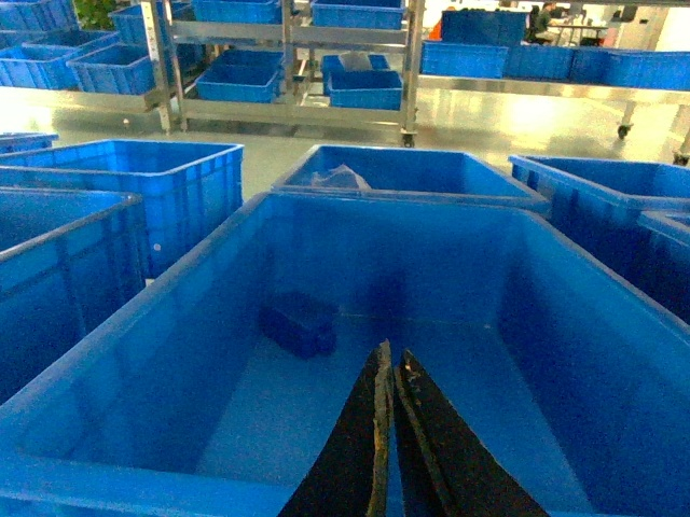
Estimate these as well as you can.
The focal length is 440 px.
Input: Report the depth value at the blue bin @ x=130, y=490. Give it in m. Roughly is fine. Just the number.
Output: 0.13
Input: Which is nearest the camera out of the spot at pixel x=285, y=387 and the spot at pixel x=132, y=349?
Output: spot at pixel x=132, y=349
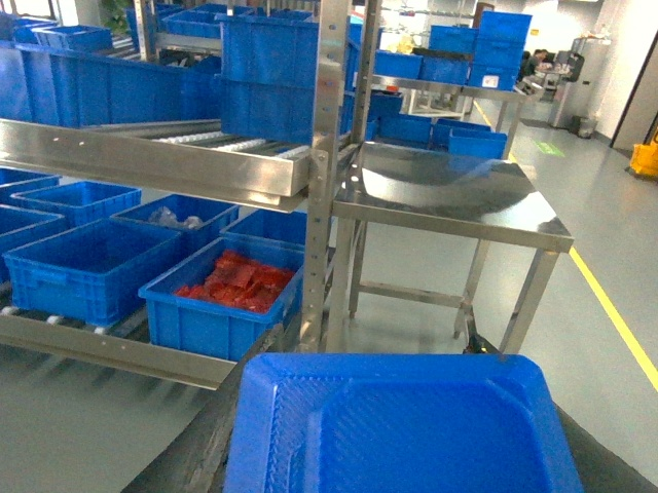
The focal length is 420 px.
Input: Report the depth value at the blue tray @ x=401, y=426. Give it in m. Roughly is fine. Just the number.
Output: 0.06
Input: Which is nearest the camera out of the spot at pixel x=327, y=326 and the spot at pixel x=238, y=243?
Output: spot at pixel x=327, y=326
